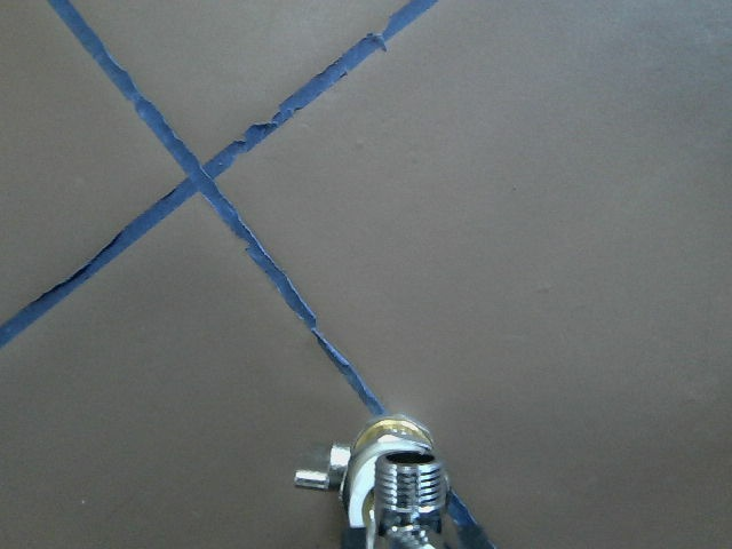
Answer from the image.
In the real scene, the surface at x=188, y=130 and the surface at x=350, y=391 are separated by 17.2 centimetres, point to point.
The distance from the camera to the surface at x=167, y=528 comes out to 28.1 centimetres.
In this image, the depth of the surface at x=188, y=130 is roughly 30.0 centimetres.
